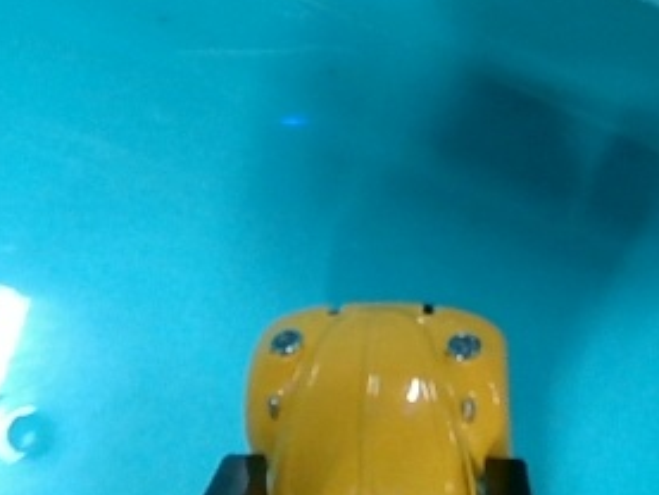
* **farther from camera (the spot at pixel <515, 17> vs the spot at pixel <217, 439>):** The spot at pixel <217, 439>.
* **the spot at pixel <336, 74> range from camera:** 20.0 cm.
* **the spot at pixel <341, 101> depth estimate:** 20.1 cm.
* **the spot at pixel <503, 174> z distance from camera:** 20.5 cm.
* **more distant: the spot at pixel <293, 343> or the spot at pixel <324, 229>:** The spot at pixel <324, 229>.
